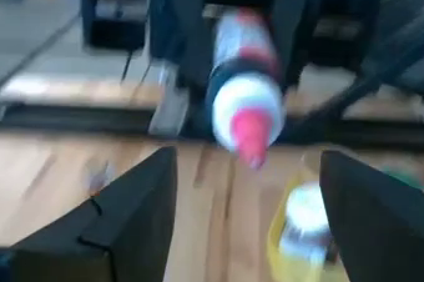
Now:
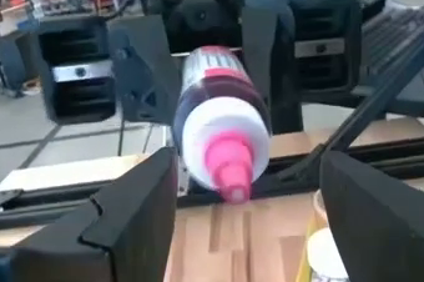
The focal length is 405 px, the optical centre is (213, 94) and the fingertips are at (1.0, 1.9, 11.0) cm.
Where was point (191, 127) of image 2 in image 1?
[223, 98]
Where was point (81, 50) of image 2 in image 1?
out of view
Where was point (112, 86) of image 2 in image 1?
[144, 31]
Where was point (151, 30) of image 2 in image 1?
out of view
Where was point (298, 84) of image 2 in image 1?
[311, 53]
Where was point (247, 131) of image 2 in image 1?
[269, 108]
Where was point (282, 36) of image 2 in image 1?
[308, 15]
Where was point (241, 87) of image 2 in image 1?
[271, 69]
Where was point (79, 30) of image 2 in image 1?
out of view
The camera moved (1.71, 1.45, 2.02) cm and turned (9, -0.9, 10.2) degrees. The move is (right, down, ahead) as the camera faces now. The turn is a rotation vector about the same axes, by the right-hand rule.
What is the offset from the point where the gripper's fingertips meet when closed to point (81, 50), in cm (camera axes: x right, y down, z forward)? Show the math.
Match in image 1: out of view, so can't triangulate
Estimated depth ≈ 23.1 cm
Right of the camera = (x − centre x) × depth / focal length = (81 − 213) × 23.1 / 405 = -7.5 cm
Down from the camera = (y − centre y) × depth / focal length = (50 − 94) × 23.1 / 405 = -2.5 cm
From the fingertips = (right, down, depth) − fingertips = (-7.5, -2.5, 23.1) − (1.0, 1.9, 11.0) = (-8.5, -4.4, 12.1) cm
Would the fingertips close on that exact spot? no
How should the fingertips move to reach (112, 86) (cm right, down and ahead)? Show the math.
Match in image 1: (144, 31)
Lens distortion: small
Without the rotation = (144, 31) rotated by (-9, 0.9, -10.2) degrees = (147, 107)
Disparity in x = 147 − 112 = 35 px
Pixels from centre = 147 − 213 = -66 px
Depth = (focal length × move right − pixels from centre × move ahead) / disparity = (405 × 1.71 − (-66) × 2.02) / 35 = (692.55 − (-133.32)) / 35 = 825.87 / 35 = 23.6 cm
Right of the camera = (x − centre x) × depth / focal length = (112 − 213) × 23.6 / 405 = -5.9 cm
Down from the camera = (y − centre y) × depth / focal length = (86 − 94) × 23.6 / 405 = -0.5 cm
From the fingertips = (right, down, depth) − fingertips = (-5.9, -0.5, 23.6) − (1.0, 1.9, 11.0) = (-6.9, -2.4, 12.6) cm
Would the fingertips close on that exact spot? no
